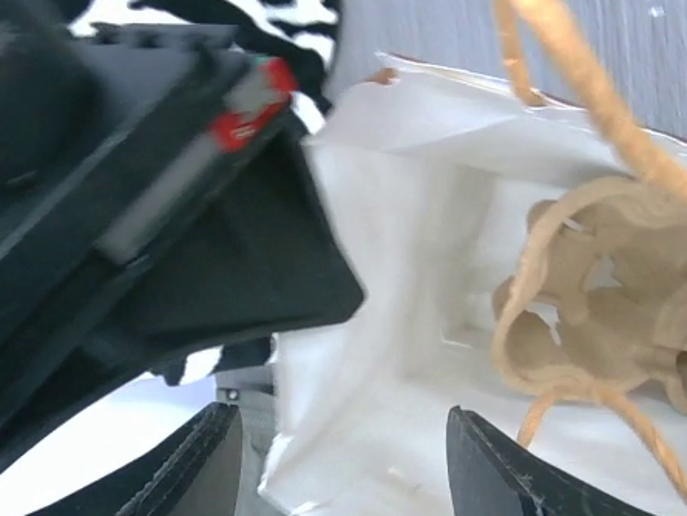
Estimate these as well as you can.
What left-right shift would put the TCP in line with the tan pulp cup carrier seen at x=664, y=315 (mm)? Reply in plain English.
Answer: The arm's lateral step to align the jaws with the tan pulp cup carrier seen at x=664, y=315 is 155 millimeters to the right.
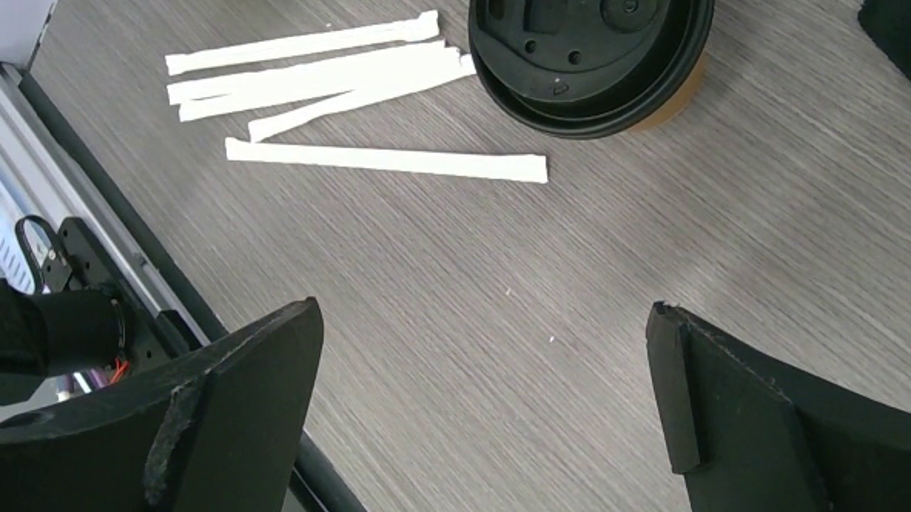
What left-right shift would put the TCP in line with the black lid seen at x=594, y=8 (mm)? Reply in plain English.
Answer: The arm's lateral step to align the jaws with the black lid seen at x=594, y=8 is 35 millimeters to the right.
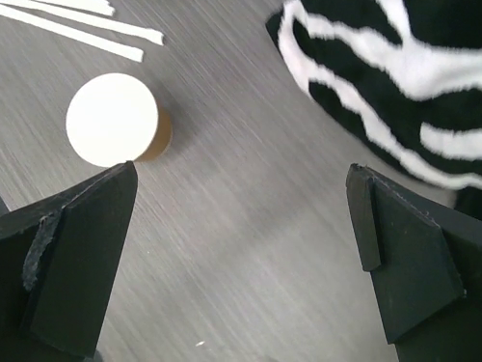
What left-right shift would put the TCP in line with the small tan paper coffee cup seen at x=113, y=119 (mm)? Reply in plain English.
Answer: The arm's lateral step to align the jaws with the small tan paper coffee cup seen at x=113, y=119 is 123 millimeters to the left.
